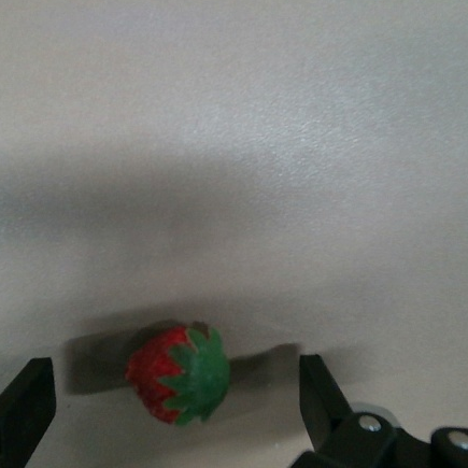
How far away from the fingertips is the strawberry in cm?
3.1
